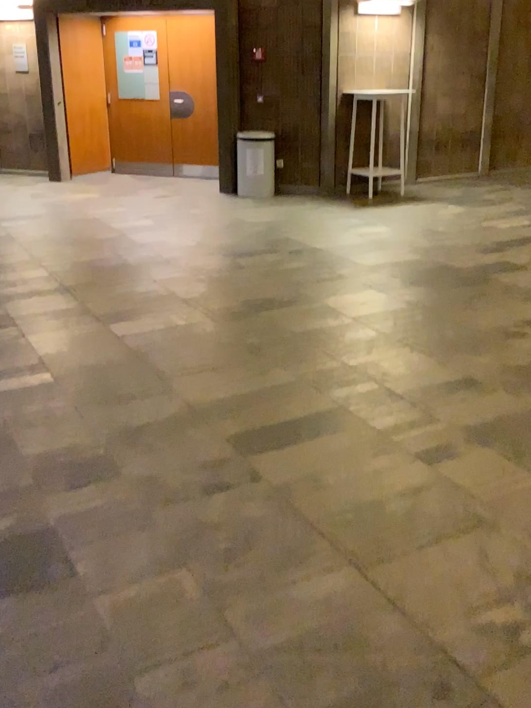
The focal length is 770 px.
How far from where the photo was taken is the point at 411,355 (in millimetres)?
4049

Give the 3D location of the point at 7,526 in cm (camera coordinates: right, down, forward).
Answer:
(-86, 58, 265)

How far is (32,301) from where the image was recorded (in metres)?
4.92

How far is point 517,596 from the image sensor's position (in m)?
2.29

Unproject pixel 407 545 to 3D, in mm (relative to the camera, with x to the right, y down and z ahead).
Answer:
(459, 614, 2523)

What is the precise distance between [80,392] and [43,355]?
21.4 inches

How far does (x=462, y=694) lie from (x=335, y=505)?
881 millimetres

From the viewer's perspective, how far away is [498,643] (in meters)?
2.12

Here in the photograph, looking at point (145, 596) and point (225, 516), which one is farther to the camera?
point (225, 516)

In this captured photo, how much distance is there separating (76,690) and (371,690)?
73cm

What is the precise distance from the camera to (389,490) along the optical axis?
9.28ft

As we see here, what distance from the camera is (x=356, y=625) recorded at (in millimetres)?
2189

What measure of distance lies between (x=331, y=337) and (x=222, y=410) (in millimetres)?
1070

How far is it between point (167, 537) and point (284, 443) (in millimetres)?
757

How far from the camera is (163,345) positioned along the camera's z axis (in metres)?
4.21

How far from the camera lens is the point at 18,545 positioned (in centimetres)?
255

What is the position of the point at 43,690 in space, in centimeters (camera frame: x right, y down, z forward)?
(-55, 83, 199)

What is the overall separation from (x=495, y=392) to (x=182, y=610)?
1.97 meters

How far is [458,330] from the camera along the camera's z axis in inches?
173
